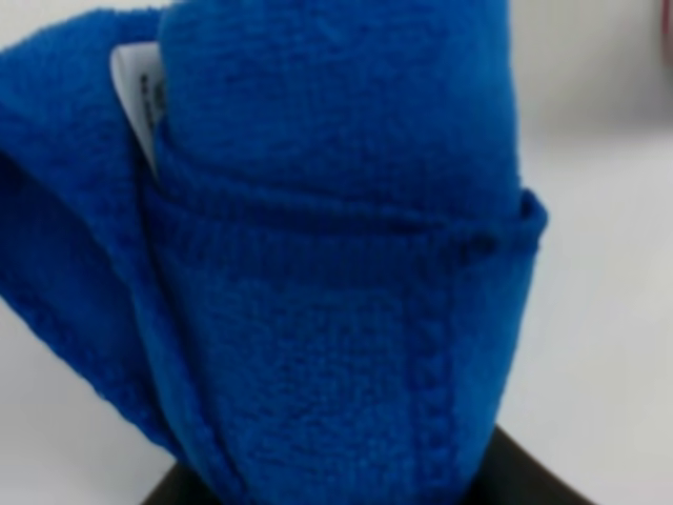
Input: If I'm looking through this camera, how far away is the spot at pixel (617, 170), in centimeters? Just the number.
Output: 24.9
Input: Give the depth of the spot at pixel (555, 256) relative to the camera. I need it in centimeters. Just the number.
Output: 25.9
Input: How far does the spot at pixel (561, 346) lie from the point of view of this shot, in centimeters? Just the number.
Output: 26.6
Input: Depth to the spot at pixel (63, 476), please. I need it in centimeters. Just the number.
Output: 30.8
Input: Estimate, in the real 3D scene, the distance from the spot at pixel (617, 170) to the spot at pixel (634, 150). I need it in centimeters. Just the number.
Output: 0.9
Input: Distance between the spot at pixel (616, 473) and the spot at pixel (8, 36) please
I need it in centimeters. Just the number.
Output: 31.5
